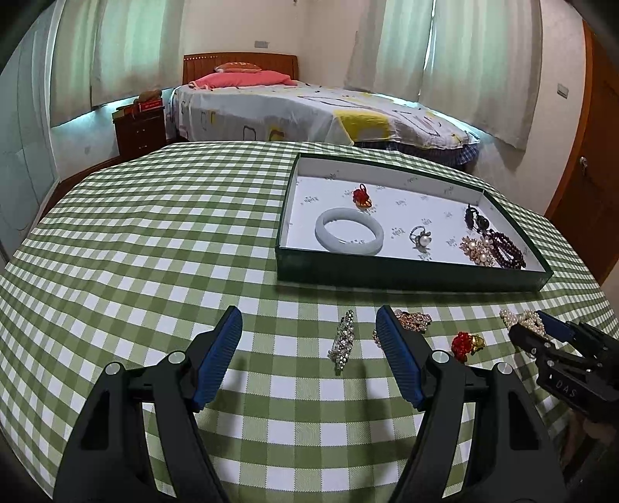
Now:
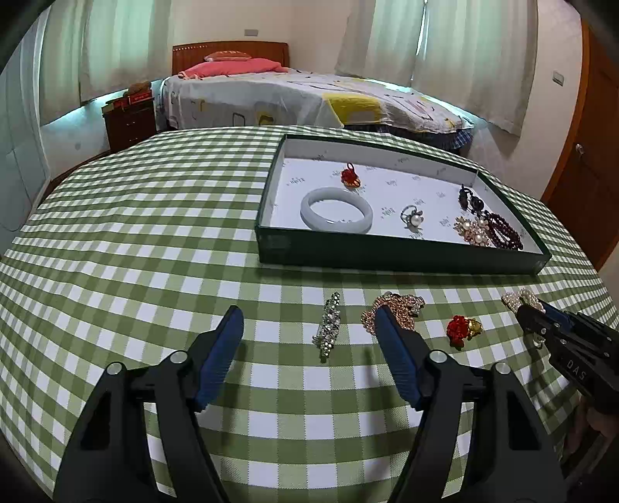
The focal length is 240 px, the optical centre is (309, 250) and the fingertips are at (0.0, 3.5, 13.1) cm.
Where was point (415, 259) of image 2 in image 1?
[423, 279]
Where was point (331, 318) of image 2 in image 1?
[346, 334]
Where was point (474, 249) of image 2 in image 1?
[479, 269]
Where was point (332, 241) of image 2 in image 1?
[346, 261]
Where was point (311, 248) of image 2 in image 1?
[326, 268]
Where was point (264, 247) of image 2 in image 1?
[282, 266]
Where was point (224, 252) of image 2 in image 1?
[242, 268]
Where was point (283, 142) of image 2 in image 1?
[297, 161]
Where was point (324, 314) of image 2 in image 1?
[339, 331]
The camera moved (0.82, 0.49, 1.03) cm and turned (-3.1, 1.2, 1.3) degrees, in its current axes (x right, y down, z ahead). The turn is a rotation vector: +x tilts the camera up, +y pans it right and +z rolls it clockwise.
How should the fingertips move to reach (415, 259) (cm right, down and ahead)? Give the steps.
In image 1: (423, 279)
Lens distortion: small
Corrected for the turn = (423, 279) rotated by (3.1, -1.2, -1.3) degrees = (417, 263)
Disparity in y = 263 - 259 = 4 px, too small to triangulate
Depth ≈ 17.4 cm
Right of the camera ≈ 8.2 cm
Down from the camera ≈ 0.8 cm
From the fingertips = (right, down, depth) - fingertips = (8.2, 0.8, 17.4) - (0.0, 3.5, 13.1) = (8.2, -2.7, 4.3) cm
Between the fingers? no
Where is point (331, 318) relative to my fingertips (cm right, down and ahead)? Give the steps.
In image 1: (346, 334)
Lens distortion: too large to triangulate
Depth ≈ 14.1 cm
Right of the camera = (x - centre x) * depth / focal length = (331 - 309) * 14.1 / 240 = 1.3 cm
Down from the camera = (y - centre y) * depth / focal length = (318 - 250) * 14.1 / 240 = 4.0 cm
From the fingertips = (right, down, depth) - fingertips = (1.3, 4.0, 14.1) - (0.0, 3.5, 13.1) = (1.3, 0.5, 1.0) cm
Between the fingers? maybe
